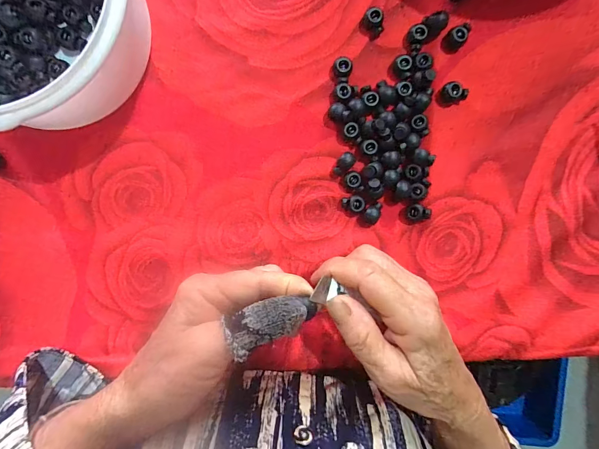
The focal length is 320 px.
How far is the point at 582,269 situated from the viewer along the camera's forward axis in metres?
0.261

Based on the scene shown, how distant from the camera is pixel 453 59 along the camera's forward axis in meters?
0.254

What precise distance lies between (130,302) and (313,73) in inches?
9.24

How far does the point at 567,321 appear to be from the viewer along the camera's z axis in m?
0.266

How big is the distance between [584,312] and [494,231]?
0.332 ft

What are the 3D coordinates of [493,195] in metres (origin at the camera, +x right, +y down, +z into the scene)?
(0.157, -0.024, 0.259)

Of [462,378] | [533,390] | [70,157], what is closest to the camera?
[462,378]

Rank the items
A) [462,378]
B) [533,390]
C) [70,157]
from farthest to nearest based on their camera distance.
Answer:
[533,390]
[70,157]
[462,378]

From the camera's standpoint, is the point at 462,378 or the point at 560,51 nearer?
the point at 462,378

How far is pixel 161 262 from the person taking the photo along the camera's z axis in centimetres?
25.8

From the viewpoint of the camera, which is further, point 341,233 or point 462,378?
point 341,233

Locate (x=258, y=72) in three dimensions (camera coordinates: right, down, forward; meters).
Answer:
(-0.033, -0.122, 0.253)

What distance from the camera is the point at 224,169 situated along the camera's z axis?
0.850 ft

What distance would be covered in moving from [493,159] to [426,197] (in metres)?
0.062

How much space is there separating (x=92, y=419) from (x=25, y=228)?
0.164 metres

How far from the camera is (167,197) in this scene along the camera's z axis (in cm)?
26.0

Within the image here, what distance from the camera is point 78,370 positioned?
0.856 feet

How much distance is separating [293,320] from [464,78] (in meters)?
0.232

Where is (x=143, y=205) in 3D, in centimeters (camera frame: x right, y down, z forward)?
(-12.6, -1.5, 25.9)

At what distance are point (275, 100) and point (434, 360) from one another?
0.701ft

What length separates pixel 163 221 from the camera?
0.260 m

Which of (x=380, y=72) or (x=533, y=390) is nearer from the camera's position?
(x=380, y=72)

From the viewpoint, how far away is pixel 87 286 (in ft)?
0.837
